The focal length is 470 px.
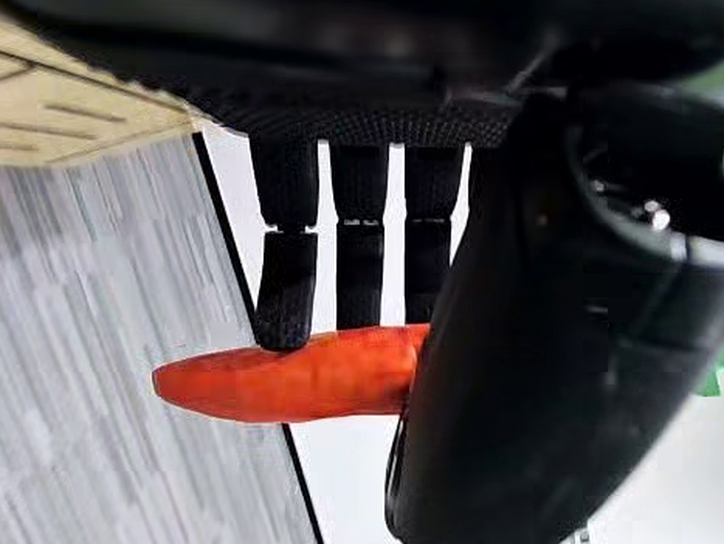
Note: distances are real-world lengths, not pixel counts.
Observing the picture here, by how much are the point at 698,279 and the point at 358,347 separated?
0.305 ft

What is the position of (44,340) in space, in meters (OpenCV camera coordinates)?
(-0.636, 0.138, 1.017)

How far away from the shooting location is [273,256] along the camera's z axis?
0.474ft

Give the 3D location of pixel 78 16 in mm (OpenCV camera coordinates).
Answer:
(-38, -34, 66)

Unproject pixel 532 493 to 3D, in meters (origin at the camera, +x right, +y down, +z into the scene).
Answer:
(0.027, 0.035, 0.072)

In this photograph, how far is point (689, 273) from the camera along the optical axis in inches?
2.25

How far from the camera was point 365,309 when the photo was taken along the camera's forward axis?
160mm

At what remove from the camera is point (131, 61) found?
0.237 feet

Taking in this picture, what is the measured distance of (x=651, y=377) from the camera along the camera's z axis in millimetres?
63

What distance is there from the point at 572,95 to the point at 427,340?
0.149 feet

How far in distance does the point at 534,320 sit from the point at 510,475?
27mm

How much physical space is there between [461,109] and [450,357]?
0.037 meters

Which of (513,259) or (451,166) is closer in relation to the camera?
(513,259)

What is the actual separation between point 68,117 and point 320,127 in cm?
77.5

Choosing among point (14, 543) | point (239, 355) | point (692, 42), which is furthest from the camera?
point (14, 543)

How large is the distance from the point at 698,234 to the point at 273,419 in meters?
0.112

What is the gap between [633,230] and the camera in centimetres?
5.7

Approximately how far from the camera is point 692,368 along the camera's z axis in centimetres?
6.2

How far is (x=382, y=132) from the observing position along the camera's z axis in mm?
82

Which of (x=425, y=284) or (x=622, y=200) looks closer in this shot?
(x=622, y=200)

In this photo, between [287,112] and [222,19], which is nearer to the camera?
[222,19]

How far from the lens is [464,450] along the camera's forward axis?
74 millimetres

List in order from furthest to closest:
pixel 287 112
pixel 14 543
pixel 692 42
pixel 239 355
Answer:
pixel 14 543 → pixel 239 355 → pixel 287 112 → pixel 692 42
